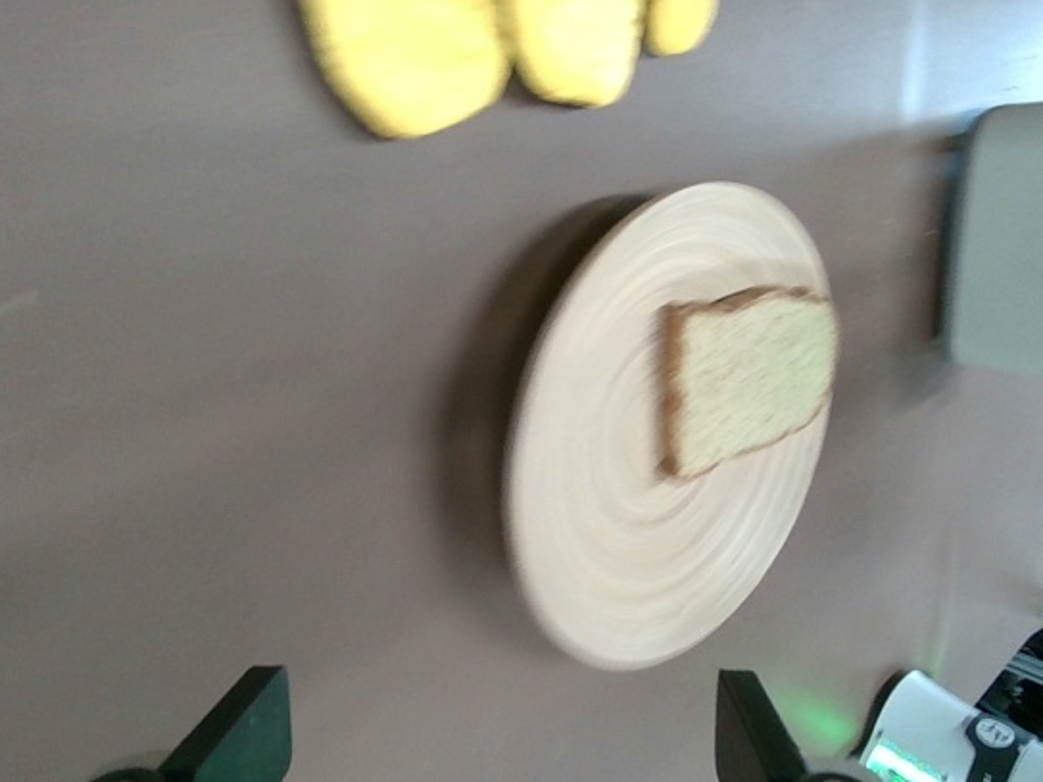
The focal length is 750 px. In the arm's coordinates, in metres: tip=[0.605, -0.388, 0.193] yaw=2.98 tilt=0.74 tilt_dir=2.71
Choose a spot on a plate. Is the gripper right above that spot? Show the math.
Plate: pixel (602, 521)
Going straight down, the gripper lands at: (207, 494)
Offset right in the image: about 0.212 m
Offset up in the image: about -0.067 m
Image right, in the arm's axes = (cos(yaw), sin(yaw)) = (cos(2.98), sin(2.98)) = (-0.987, 0.161)
Image up, in the arm's axes = (-sin(yaw), cos(yaw)) = (-0.161, -0.987)
Move = offset right * image right + offset up * image up = 0.212 * (-0.987, 0.161) + (-0.067) * (-0.161, -0.987) = (-0.198, 0.100) m
Target = tip + move = (0.605, -0.388) + (-0.198, 0.100) = (0.407, -0.288) m
Length of the move = sqrt((-0.198)^2 + 0.100^2) = 0.222 m
Lined up (within 0.02 m)? 0.222 >= 0.02, so no
